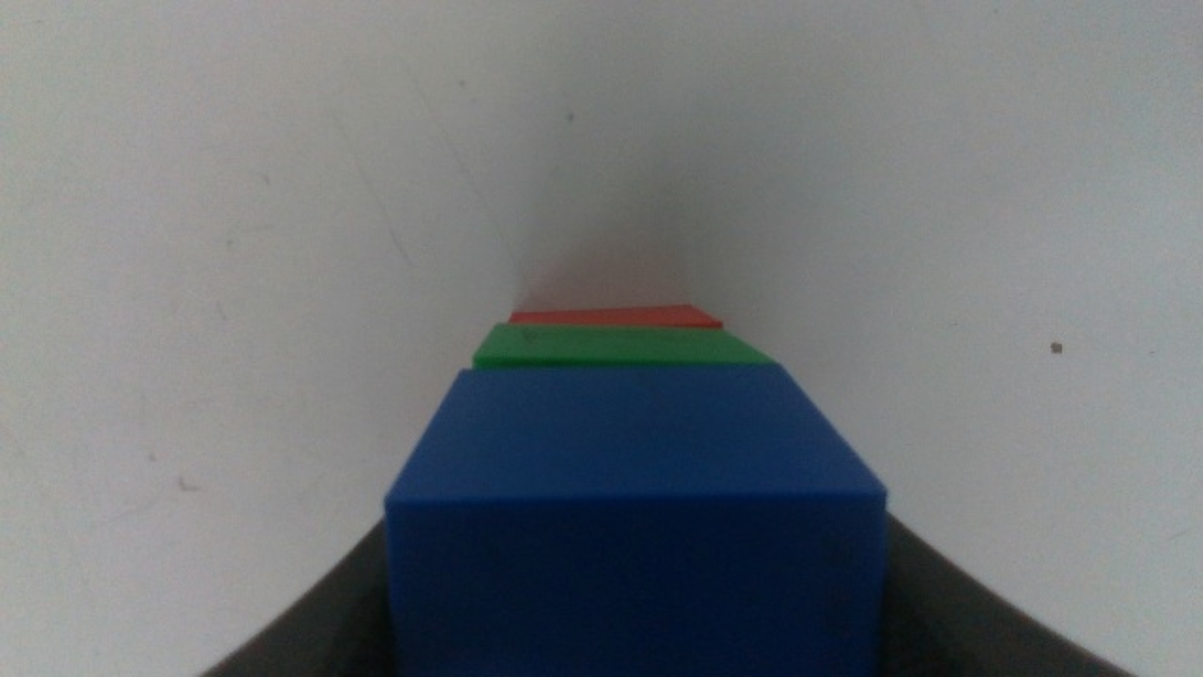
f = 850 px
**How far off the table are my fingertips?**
12.2 centimeters.

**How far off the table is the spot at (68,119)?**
0.0 centimeters.

